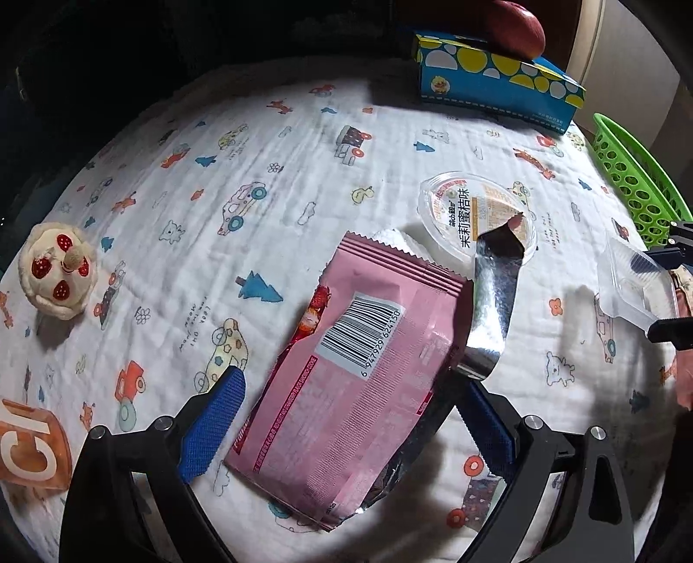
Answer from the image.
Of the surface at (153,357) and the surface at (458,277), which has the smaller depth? the surface at (458,277)
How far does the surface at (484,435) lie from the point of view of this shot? 7.5 cm
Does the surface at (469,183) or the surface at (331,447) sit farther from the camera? the surface at (469,183)
